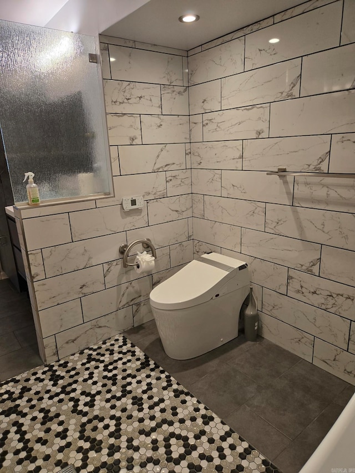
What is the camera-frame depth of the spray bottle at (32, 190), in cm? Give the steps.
Edges: (27, 172), (35, 204)
Real size across the view ≈ 20.3 cm
Size in the image = √((35 - 27)² + (204 - 172)²) = 33 px
Focal length ≈ 320 px
Depth = focal length · real size / size in the image = 320 · 20.3 / 33 = 196.8 cm
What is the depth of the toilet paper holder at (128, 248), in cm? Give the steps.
Edges: (122, 259), (155, 248)
Real size across the view ≈ 25.5 cm
Size in the image = √((155 - 122)² + (259 - 248)²) = 35 px
Depth = focal length · real size / size in the image = 320 · 25.5 / 35 = 233.1 cm
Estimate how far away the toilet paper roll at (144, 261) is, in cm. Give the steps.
Edges: (144, 251), (144, 273)
Real size across the view ≈ 16.0 cm
Size in the image = 273 - 251 = 22 px
Depth = focal length · real size / size in the image = 320 · 16.0 / 22 = 232.7 cm
